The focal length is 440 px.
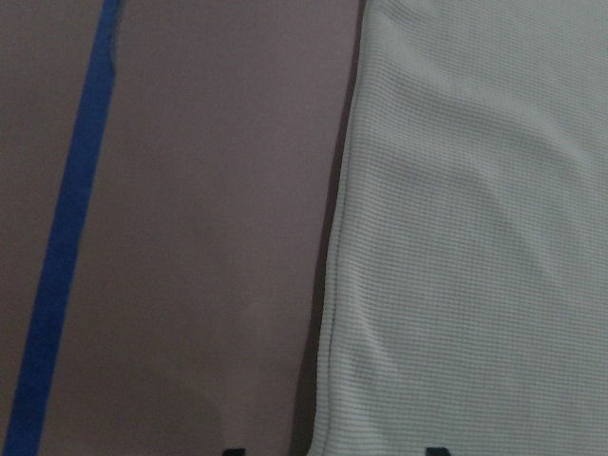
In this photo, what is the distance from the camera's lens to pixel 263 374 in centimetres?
17.7

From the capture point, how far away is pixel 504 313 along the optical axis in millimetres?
201

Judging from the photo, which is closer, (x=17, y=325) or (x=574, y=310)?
(x=17, y=325)

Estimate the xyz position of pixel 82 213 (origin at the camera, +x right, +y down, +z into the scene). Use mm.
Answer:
(-84, -7, 167)

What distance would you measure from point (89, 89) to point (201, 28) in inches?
2.09

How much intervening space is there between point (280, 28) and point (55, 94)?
3.82 inches

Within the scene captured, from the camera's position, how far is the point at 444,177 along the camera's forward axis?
202 millimetres

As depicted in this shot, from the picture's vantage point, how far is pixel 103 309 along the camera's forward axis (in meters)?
0.16

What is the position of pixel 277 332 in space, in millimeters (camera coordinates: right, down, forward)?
(-11, 42, 180)

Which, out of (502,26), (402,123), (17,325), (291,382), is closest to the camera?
(17,325)

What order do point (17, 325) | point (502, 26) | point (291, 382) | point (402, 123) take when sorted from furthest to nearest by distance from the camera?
point (502, 26), point (402, 123), point (291, 382), point (17, 325)

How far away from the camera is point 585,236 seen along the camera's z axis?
0.724 ft

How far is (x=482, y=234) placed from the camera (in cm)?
20.3

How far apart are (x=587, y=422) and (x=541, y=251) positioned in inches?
3.18

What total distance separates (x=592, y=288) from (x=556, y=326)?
3.0 centimetres

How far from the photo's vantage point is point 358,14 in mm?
208

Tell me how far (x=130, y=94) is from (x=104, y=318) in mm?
89

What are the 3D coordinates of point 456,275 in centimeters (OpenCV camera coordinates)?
(6.8, 2.0, 19.7)

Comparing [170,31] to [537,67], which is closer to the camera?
[170,31]

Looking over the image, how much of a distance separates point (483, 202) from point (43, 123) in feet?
0.62

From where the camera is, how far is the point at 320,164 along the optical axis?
193mm

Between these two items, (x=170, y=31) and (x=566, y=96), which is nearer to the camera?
(x=170, y=31)

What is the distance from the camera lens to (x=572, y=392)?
0.671 feet
